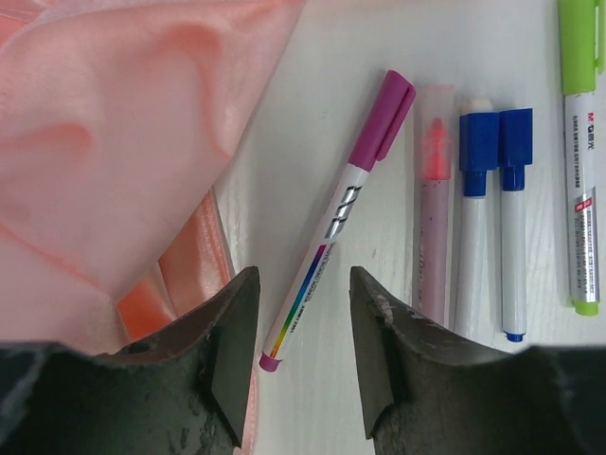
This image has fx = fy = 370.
(1) What is the longest dimension of the purple cap at 396,95?
Solution: 3.9 centimeters
(2) Measured side to side, is the purple cap at 396,95 larger than 3 centimeters?
Solution: No
(3) What's the distance from my viewpoint to the purple cap at 396,95?
Solution: 14.9 centimeters
